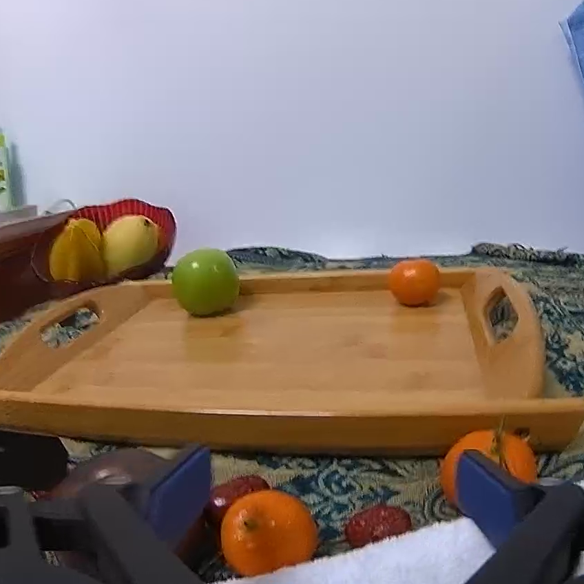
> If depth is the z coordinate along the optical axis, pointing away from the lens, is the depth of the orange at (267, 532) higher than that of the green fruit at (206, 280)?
No
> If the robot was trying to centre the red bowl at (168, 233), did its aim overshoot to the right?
Yes
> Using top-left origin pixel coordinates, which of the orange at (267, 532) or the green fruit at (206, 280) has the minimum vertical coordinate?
The green fruit
